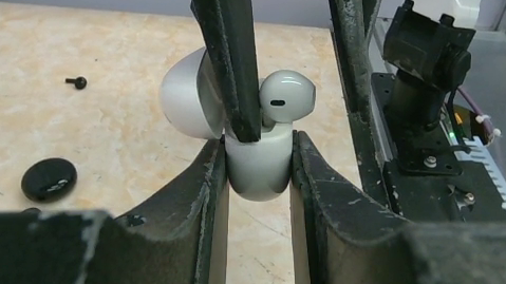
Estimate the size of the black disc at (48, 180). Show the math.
Physical size ≈ 4.8 cm
Edges: (22, 180), (75, 180)
Size in pixels = 75 − 22 = 53 px
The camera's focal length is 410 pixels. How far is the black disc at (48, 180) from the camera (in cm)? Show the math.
Depth = focal length × physical size ÷ size in pixels = 410 × 4.8 ÷ 53 = 37.1 cm
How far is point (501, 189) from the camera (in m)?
0.436
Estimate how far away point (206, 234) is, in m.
0.080
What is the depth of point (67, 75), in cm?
56.4
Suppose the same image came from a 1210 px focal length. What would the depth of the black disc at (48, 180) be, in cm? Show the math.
Depth = focal length × physical size ÷ size in pixels = 1210 × 4.8 ÷ 53 = 109.6 cm
